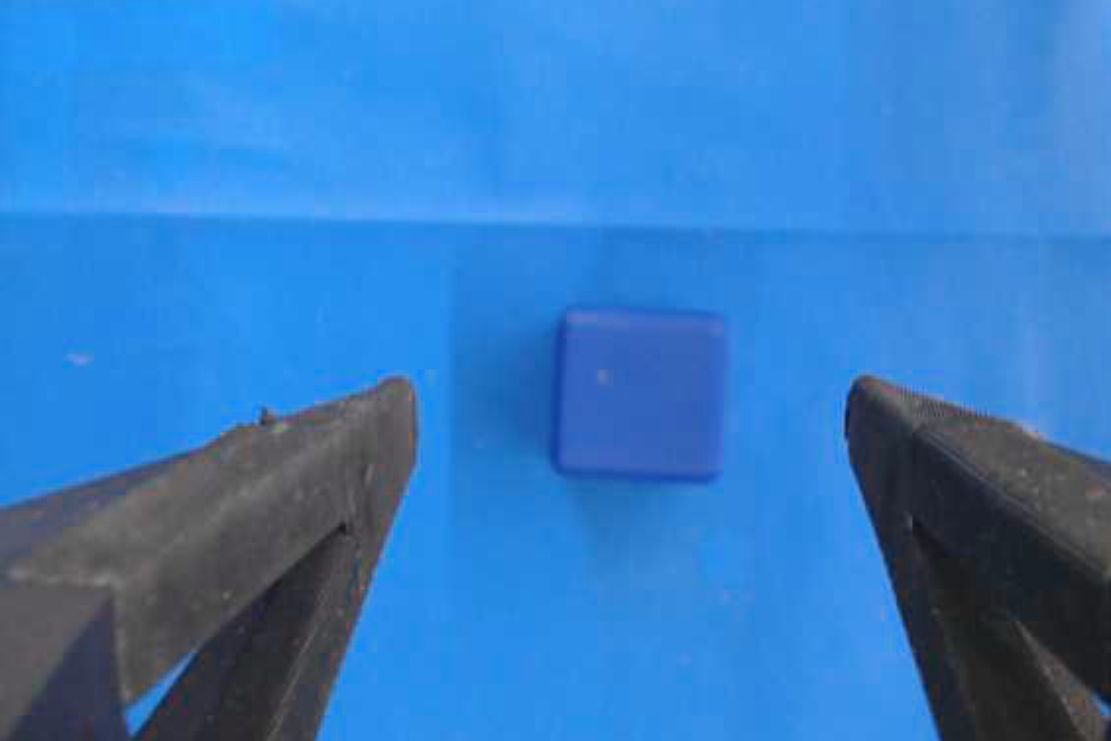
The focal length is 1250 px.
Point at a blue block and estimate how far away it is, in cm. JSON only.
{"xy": [640, 396], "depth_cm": 29.0}
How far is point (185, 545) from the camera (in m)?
0.103
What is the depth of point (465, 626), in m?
0.329
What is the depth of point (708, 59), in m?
0.335
